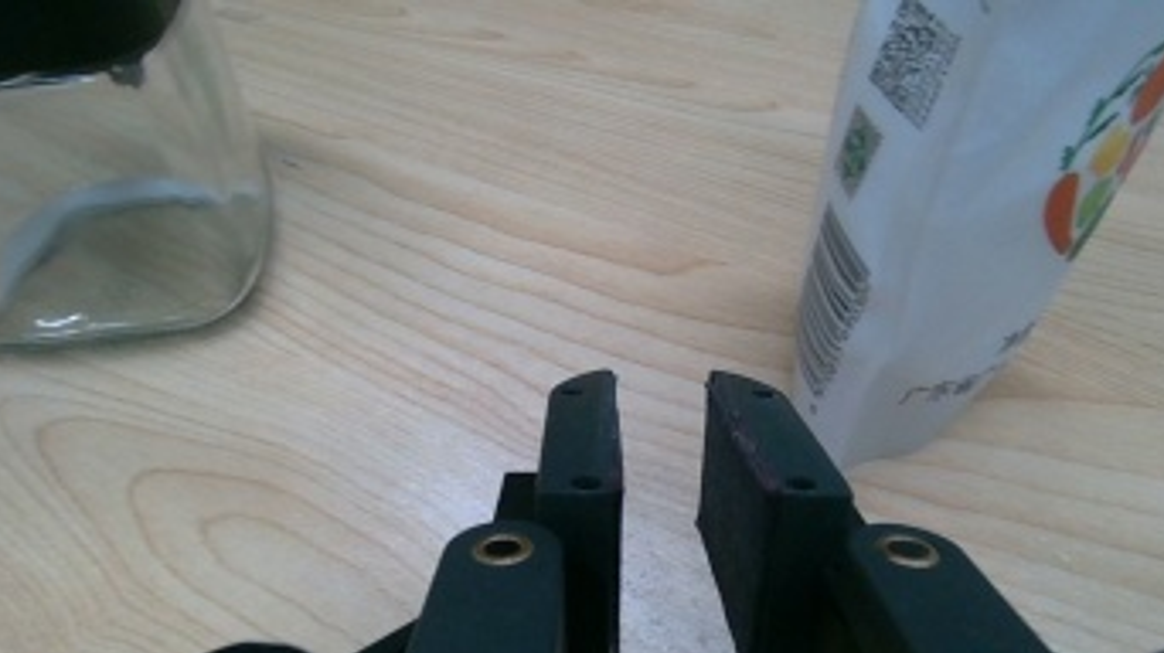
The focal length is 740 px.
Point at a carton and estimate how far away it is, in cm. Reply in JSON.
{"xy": [981, 205], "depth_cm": 11.2}
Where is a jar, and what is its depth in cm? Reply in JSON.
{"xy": [66, 188], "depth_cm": 14.9}
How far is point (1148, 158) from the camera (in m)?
0.246
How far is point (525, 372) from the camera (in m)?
0.175
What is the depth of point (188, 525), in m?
0.146
